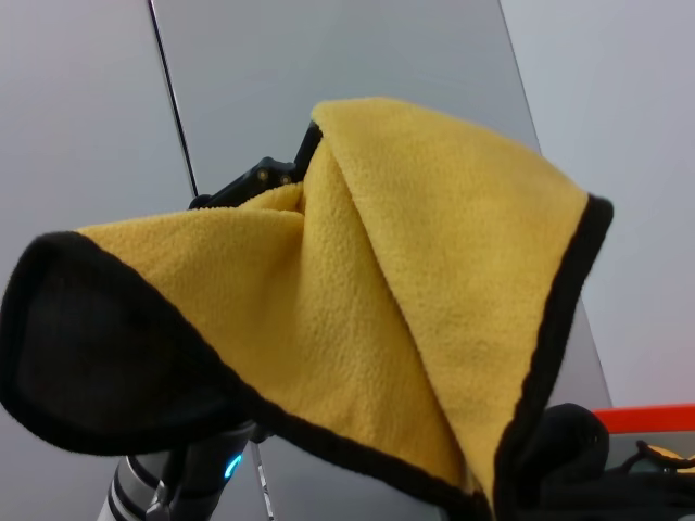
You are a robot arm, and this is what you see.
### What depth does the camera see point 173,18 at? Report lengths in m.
0.72 metres.

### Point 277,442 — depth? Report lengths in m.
0.67 metres.

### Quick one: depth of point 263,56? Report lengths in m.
0.74 metres.

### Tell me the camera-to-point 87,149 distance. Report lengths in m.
0.69 metres.

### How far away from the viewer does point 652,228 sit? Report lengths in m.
0.66 metres.

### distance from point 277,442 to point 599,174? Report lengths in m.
0.44 metres.

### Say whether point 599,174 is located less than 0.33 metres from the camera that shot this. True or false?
False.

